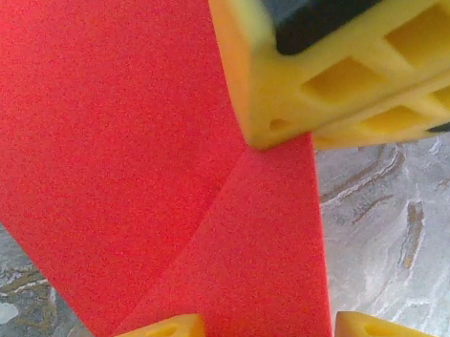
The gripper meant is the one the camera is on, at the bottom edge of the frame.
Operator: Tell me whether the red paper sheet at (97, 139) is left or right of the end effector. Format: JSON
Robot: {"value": "left"}
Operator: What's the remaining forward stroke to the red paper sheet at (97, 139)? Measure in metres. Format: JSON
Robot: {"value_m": 0.05}
